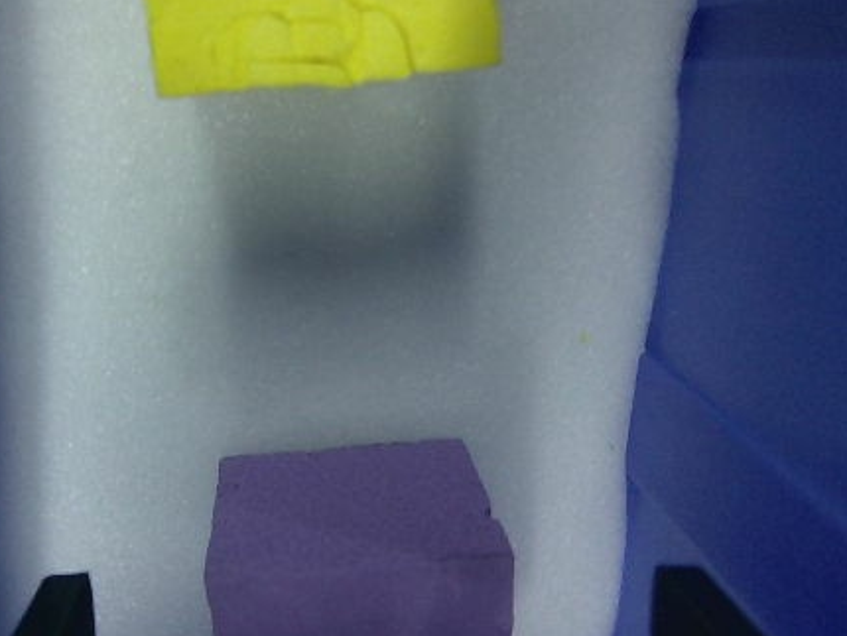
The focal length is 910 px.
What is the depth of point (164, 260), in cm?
22.1
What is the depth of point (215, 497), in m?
0.21
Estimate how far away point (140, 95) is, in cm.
21.3
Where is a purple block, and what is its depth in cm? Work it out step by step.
Position in the image: (365, 581)
Edge pixels: (207, 591), (513, 587)
Apparent size = √((513 − 207)² + (591 − 587)²) = 306 px
True size ≈ 6.2 cm
Depth = focal length × true size ÷ apparent size = 910 × 6.2 ÷ 306 = 18.4 cm
